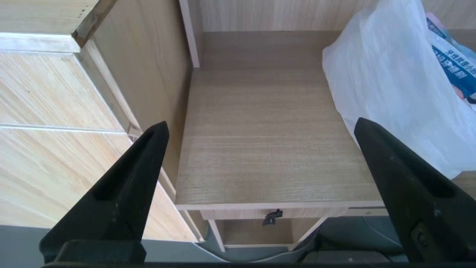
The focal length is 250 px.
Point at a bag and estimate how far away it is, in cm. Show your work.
Position in the image: (390, 86)
Endpoints: (346, 125), (445, 76)
Size in the image = sqrt((445 - 346)^2 + (125 - 76)^2) = 110 px
True size ≈ 16.5 cm
Depth = focal length * true size / size in the image = 250 * 16.5 / 110 = 37.5 cm
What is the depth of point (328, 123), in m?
0.465
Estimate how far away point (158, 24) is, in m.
0.383
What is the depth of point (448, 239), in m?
0.070
